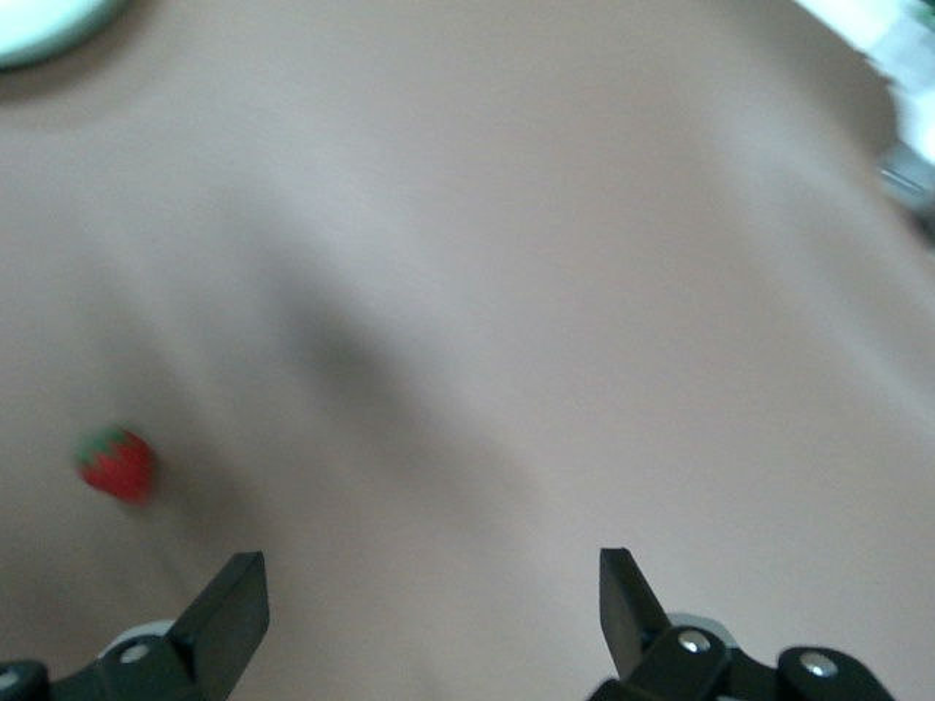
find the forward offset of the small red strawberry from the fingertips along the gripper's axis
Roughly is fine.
11 cm
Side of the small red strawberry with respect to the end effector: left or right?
Left
